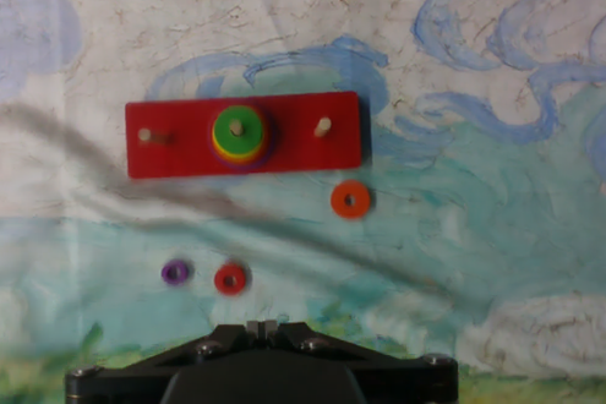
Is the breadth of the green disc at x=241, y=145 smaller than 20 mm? Nope.
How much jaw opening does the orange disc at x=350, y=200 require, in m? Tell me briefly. Measured across, the orange disc at x=350, y=200 comes to 0.030 m.
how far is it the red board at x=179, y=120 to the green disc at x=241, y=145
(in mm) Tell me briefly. Between the red board at x=179, y=120 and the green disc at x=241, y=145, the distance is 64 mm.
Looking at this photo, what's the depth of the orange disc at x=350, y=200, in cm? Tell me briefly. The camera sees the orange disc at x=350, y=200 at a depth of 42.5 cm.
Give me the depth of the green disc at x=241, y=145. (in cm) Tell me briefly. The distance between the lens and the green disc at x=241, y=145 is 38.6 cm.
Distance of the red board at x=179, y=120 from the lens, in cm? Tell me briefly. Relative to the camera, the red board at x=179, y=120 sits at a depth of 42.2 cm.
